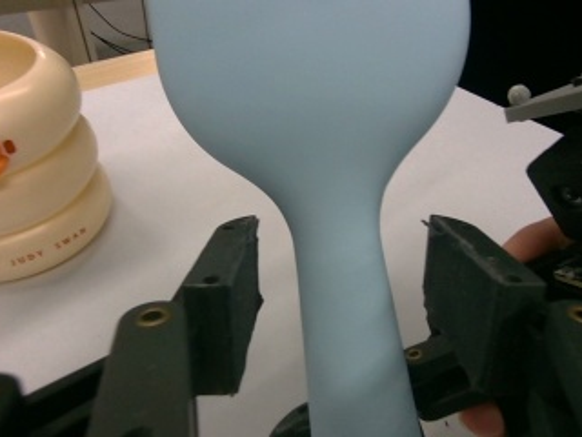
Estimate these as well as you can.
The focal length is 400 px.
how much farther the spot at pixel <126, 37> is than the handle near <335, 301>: 1950 millimeters
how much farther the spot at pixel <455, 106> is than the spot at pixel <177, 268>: 185 millimeters
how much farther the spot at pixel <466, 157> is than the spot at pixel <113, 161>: 49 millimeters
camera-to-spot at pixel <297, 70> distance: 72 millimeters
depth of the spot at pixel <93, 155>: 222 millimeters
